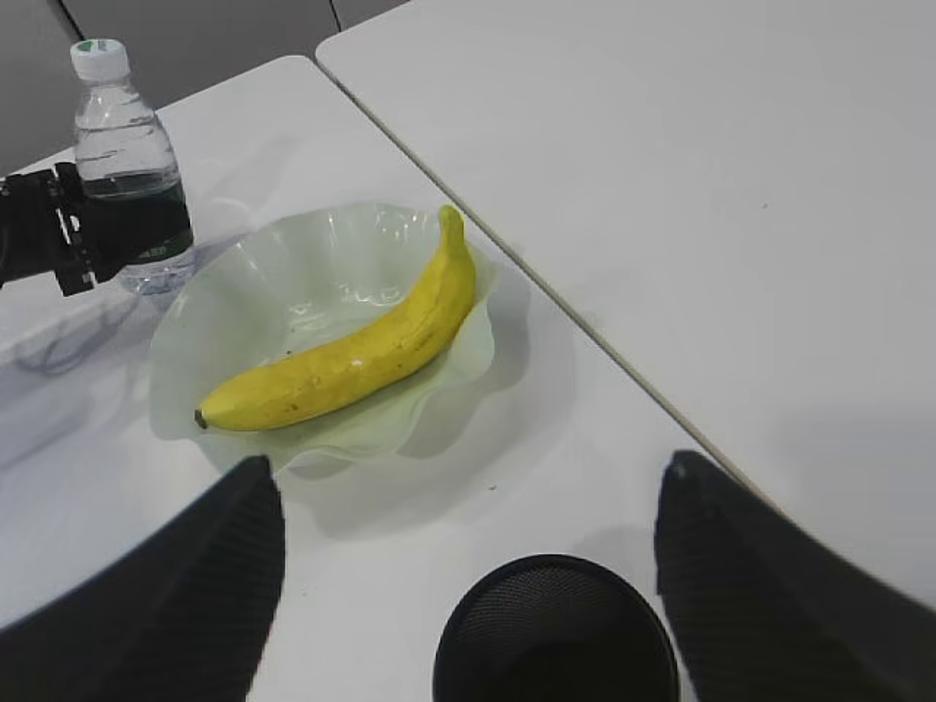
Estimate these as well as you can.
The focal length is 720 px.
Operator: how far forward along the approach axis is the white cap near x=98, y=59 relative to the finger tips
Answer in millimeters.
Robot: 378
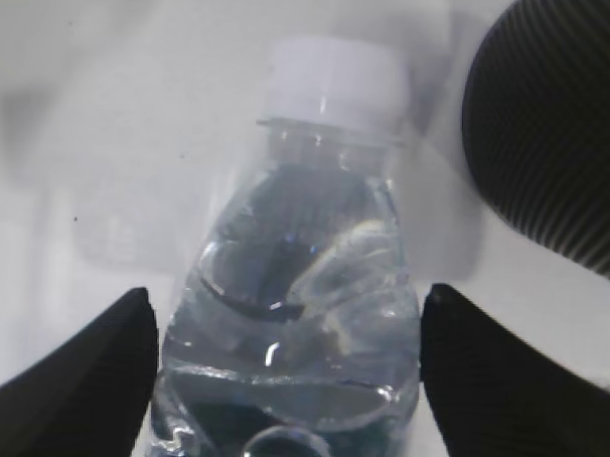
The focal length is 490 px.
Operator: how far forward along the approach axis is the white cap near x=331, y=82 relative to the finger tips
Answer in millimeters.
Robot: 40
